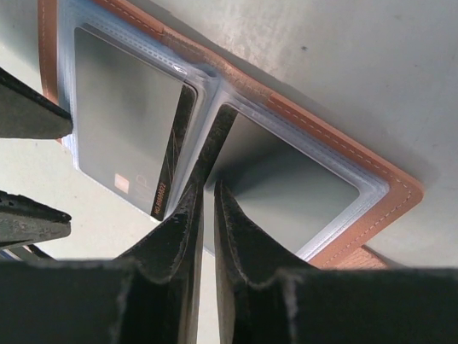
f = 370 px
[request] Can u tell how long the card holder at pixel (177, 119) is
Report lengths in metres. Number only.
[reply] 0.157
